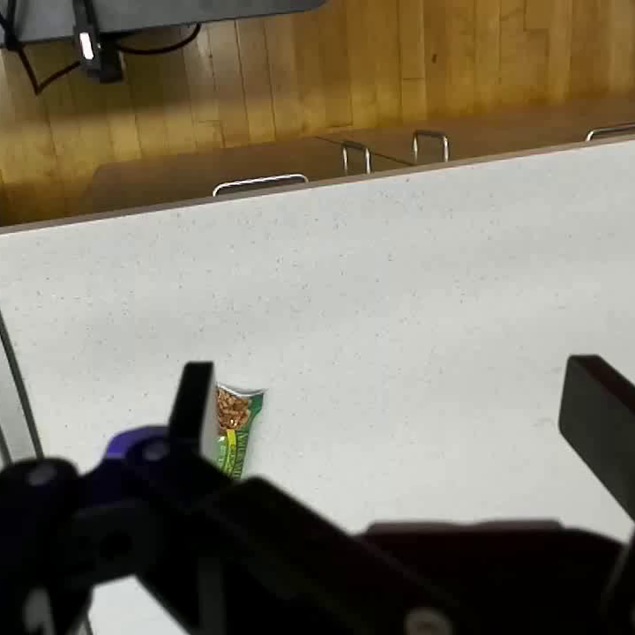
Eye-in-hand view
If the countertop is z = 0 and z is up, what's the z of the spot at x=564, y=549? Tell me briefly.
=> Its height is 19.7 inches.
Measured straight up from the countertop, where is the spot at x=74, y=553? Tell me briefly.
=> Its height is 18.8 inches.
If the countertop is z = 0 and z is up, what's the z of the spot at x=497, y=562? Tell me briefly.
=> It's 19.7 inches up.
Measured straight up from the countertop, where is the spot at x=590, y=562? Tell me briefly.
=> It's 19.8 inches up.
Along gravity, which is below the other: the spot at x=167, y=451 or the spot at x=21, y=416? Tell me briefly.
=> It's the spot at x=21, y=416.
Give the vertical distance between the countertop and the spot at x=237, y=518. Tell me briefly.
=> Its height is 19.4 inches.
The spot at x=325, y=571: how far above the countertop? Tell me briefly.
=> Its height is 19.9 inches.
